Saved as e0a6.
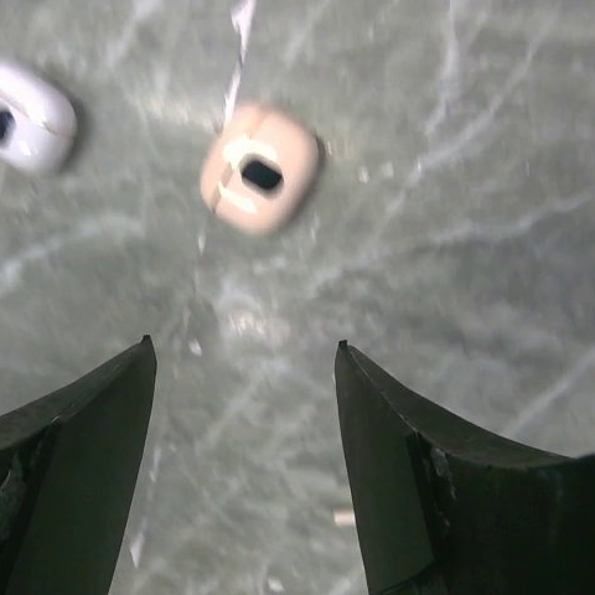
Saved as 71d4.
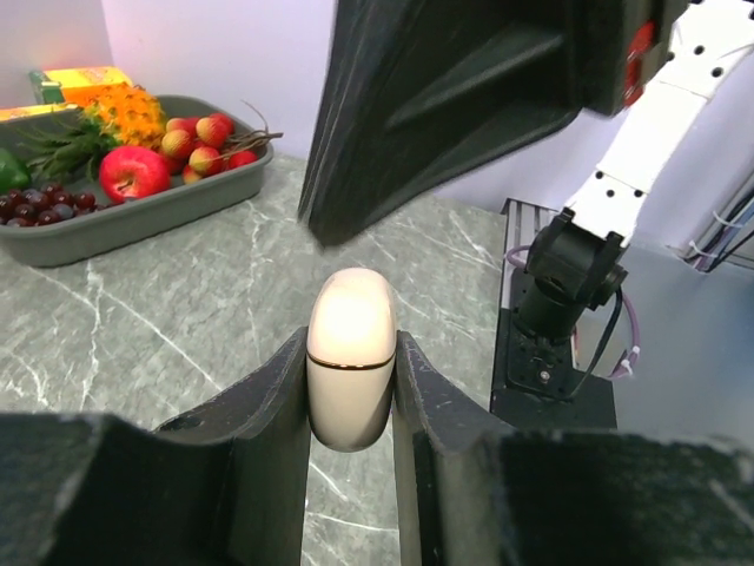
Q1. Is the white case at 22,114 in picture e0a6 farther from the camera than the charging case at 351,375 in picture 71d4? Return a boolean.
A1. True

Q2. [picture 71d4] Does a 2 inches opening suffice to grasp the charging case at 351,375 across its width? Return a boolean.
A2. True

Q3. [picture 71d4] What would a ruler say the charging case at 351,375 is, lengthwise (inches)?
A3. About 2 inches.

